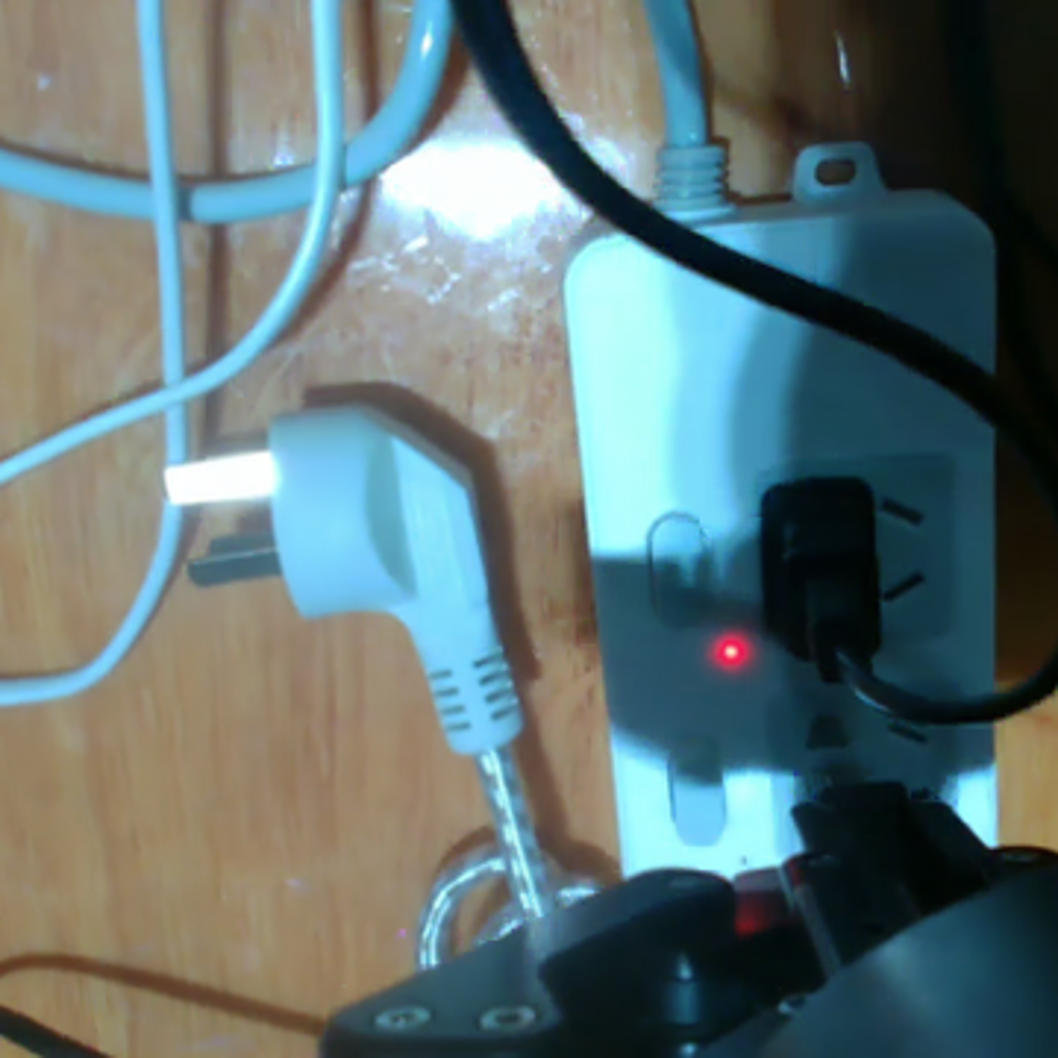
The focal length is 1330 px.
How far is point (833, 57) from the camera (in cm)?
23.1
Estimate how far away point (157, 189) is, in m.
0.220
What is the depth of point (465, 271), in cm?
24.1
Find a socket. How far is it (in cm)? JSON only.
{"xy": [736, 401], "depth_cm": 21.8}
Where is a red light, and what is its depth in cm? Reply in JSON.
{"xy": [730, 648], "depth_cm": 23.2}
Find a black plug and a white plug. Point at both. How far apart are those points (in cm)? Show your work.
Black plug: pixel (815, 509), depth ≈ 21.8 cm
White plug: pixel (371, 498), depth ≈ 22.2 cm
Difference in the image plane ≈ 7.4 cm
Depth difference = 22.2 - 21.8 = 0.4 cm
Straight-line distance = √(difference in the image plane² + depth difference²) = √(7.4² + 0.4²) = 7.4 cm
